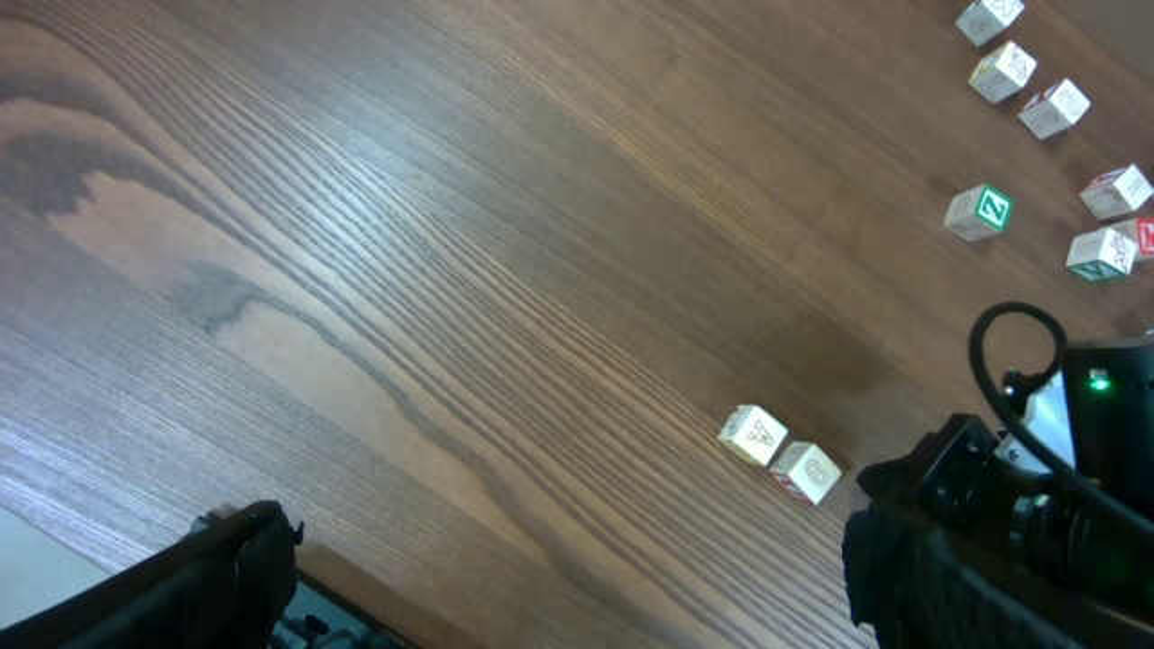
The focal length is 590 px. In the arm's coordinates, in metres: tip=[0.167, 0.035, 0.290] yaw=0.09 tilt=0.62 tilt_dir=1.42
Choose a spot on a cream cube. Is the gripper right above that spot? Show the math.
Cream cube: at (803, 469)
Where the gripper would land: (497, 439)
Gap right in the picture ≈ 0.204 m
Gap up in the picture ≈ -0.018 m
Picture right, in the arm's axes = (cos(yaw), sin(yaw)) = (cos(0.09), sin(0.09)) = (0.996, 0.090)
Picture up, in the arm's axes = (-sin(yaw), cos(yaw)) = (-0.090, 0.996)
Move = gap right × picture right + gap up × picture up = 0.204 × (0.996, 0.090) + (-0.018) × (-0.090, 0.996) = (0.205, 0.000) m
Goal = tip + move = (0.167, 0.035) + (0.205, 0.000) = (0.372, 0.035) m
Length of the move = √(0.205² + 0.000²) = 0.205 m
Lined up (within 0.02 m)? 0.205 ≥ 0.02, so no
